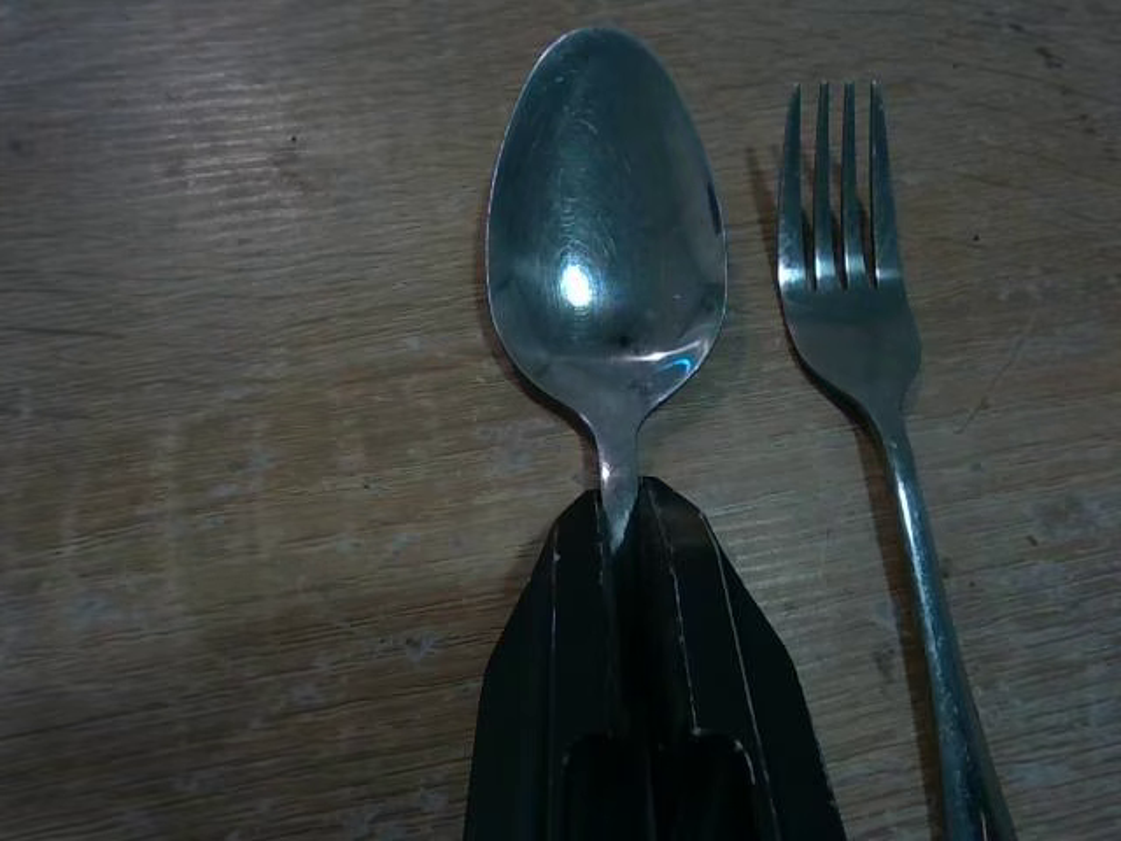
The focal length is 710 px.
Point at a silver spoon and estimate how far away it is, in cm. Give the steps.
Pixel: (603, 263)
Endpoints: (486, 289), (726, 289)
Size in the image = 726 - 486 = 240 px
True size ≈ 3.8 cm
Distance from the camera = focal length · true size / size in the image = 710 · 3.8 / 240 = 11.2 cm
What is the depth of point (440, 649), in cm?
10.5
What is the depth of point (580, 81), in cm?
11.3
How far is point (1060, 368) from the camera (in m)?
0.126
